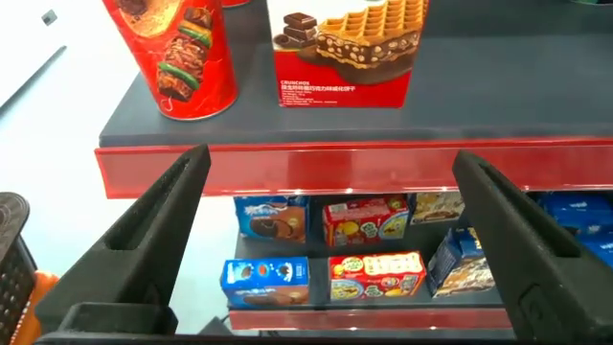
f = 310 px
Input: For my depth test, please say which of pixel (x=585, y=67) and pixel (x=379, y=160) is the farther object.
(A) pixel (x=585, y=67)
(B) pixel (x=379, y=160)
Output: (A) pixel (x=585, y=67)
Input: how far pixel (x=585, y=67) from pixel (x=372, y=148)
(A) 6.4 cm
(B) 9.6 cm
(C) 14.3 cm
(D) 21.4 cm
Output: (D) 21.4 cm
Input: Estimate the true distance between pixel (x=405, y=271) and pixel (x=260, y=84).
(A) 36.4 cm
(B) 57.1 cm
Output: (A) 36.4 cm
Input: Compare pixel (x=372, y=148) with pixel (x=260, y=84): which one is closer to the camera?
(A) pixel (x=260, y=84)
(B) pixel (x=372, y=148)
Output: (B) pixel (x=372, y=148)
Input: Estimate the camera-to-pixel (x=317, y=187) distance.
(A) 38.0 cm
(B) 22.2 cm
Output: (B) 22.2 cm
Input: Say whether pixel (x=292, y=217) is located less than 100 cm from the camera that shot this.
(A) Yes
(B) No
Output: (A) Yes
